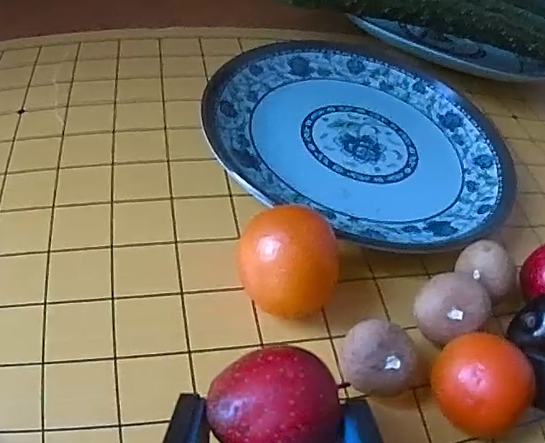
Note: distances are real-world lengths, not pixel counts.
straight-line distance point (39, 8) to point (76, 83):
12.2 centimeters
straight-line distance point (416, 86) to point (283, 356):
20.8 centimeters
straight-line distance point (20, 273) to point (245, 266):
8.2 centimeters
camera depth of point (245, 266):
15.7 centimeters
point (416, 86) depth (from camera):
27.1 centimeters
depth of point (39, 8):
31.0 centimeters
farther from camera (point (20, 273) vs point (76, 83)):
point (76, 83)
